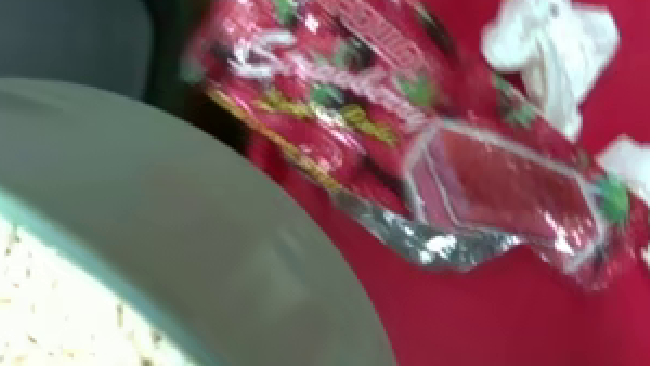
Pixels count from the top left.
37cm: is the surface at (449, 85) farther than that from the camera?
No.
